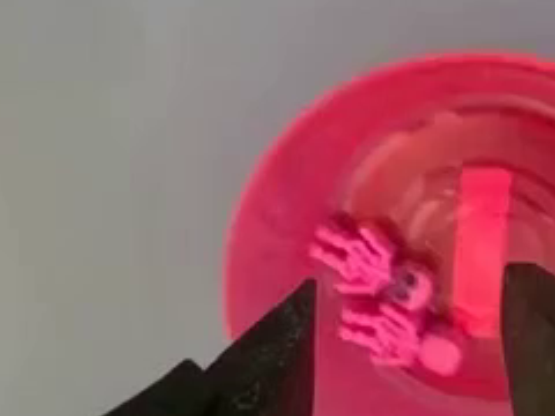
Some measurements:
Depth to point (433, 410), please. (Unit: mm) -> 215
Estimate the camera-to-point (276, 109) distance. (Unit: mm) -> 218
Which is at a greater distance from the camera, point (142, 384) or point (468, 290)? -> point (142, 384)
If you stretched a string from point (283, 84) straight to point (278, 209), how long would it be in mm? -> 45
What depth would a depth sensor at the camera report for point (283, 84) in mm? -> 215
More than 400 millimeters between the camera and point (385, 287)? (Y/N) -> N
